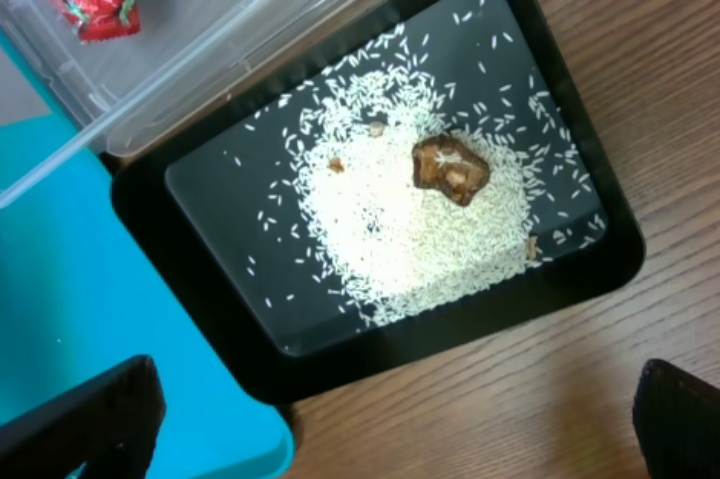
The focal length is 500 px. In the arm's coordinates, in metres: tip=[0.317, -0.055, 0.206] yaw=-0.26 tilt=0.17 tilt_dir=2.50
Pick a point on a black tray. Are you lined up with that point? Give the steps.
Black tray: pixel (282, 374)
Spot straight below the gripper: (455, 142)
Error right in the image ≈ -0.116 m
Error up in the image ≈ -0.177 m
Image right, in the arm's axes = (cos(yaw), sin(yaw)) = (cos(-0.26), sin(-0.26)) = (0.966, -0.257)
Image up, in the arm's axes = (-sin(yaw), cos(yaw)) = (0.257, 0.966)
Move = error right × image right + error up × image up = -0.116 × (0.966, -0.257) + (-0.177) × (0.257, 0.966) = (-0.158, -0.141) m
New position = tip + move = (0.317, -0.055) + (-0.158, -0.141) = (0.159, -0.196) m
Distance to move = √((-0.158)² + (-0.141)²) = 0.212 m
Lined up (within 0.02 m)? 0.212 ≥ 0.02, so no
